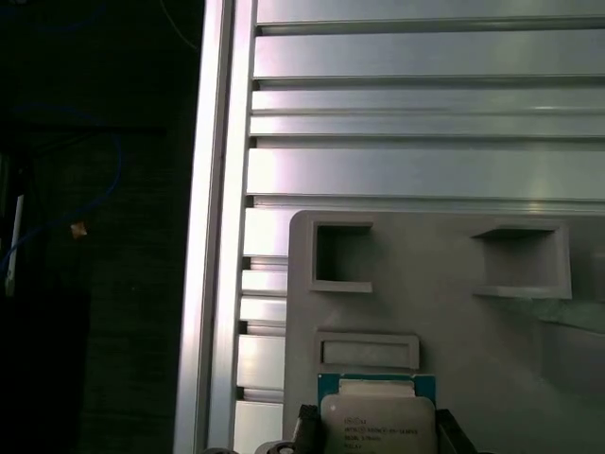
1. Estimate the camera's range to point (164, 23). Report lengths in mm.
1105 millimetres
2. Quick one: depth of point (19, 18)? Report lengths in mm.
1139 millimetres
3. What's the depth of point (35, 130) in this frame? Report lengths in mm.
1091 millimetres
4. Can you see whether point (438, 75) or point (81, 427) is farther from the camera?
point (81, 427)
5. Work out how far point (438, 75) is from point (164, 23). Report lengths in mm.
1132 millimetres
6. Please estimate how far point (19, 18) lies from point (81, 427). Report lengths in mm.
1222 millimetres
